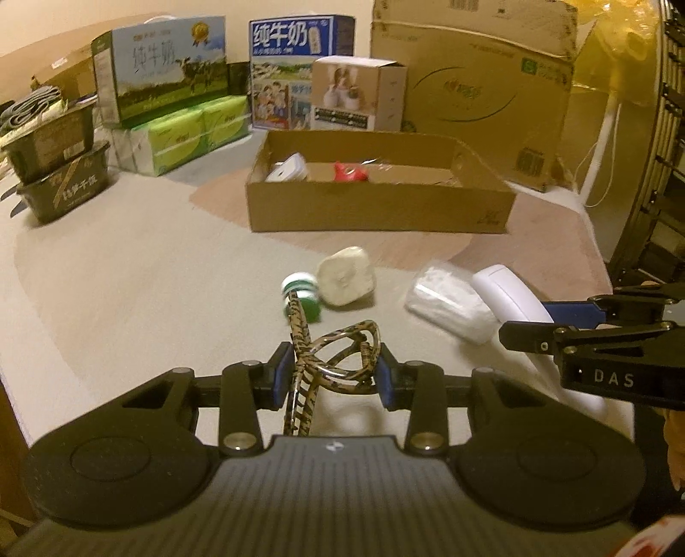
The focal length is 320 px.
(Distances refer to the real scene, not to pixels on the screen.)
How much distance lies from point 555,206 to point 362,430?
1.766 feet

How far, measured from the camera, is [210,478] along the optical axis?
48mm

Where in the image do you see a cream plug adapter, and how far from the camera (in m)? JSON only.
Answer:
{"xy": [346, 276], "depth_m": 0.274}

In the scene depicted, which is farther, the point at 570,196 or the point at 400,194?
the point at 570,196

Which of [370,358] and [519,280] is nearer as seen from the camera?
[370,358]

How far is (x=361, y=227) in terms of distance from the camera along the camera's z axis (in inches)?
14.83

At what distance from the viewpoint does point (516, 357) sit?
0.25 meters

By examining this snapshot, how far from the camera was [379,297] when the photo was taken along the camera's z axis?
0.30 m

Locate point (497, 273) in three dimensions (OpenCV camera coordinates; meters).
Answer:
(0.111, 0.001, 0.197)

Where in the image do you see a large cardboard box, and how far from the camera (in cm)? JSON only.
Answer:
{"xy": [479, 94], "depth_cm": 48.1}

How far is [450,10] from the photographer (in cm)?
40.7

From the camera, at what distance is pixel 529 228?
1.370 feet

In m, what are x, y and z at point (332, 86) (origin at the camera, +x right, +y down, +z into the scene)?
(-0.002, -0.319, 0.486)

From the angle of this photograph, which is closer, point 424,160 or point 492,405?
point 492,405

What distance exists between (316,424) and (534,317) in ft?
0.53

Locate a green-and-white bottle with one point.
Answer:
(302, 296)

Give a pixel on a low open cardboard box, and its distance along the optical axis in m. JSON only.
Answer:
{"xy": [376, 209], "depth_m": 0.360}

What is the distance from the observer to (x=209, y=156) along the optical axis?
0.56 metres

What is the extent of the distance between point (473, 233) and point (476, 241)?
1.8 centimetres

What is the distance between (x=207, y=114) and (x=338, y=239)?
40.8 centimetres

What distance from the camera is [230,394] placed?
0.08m
